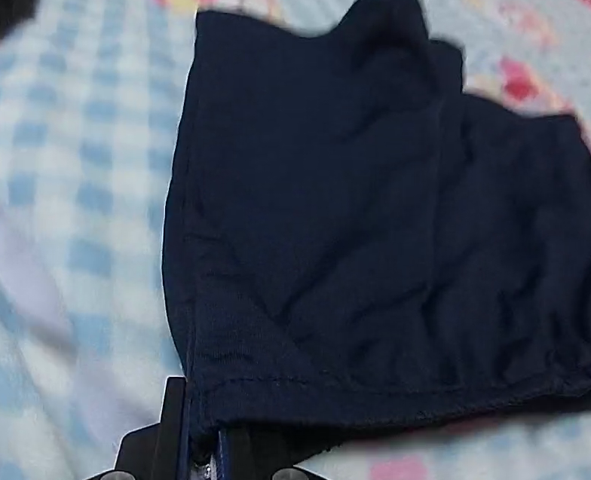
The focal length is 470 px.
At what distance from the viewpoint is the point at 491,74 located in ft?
1.34

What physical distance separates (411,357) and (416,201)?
72 mm

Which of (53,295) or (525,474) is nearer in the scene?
(53,295)

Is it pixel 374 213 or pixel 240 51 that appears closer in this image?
pixel 374 213

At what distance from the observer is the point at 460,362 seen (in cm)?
15.3

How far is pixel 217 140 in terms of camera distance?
7.23 inches

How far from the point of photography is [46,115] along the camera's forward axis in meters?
0.18

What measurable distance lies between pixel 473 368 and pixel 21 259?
6.27 inches

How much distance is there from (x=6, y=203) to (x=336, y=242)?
0.12 metres

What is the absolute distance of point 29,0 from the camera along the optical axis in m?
0.23

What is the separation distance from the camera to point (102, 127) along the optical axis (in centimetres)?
18.8

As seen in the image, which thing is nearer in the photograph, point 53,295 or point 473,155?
point 53,295

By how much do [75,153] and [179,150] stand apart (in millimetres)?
44

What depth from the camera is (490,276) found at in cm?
18.5

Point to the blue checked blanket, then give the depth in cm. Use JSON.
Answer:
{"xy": [74, 89], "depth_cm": 19.9}

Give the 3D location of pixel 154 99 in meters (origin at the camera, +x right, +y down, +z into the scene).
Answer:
(-0.066, -0.070, 0.214)

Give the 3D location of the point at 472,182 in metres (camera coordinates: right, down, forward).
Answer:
(0.090, -0.029, 0.223)

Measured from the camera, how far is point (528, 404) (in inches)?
6.59
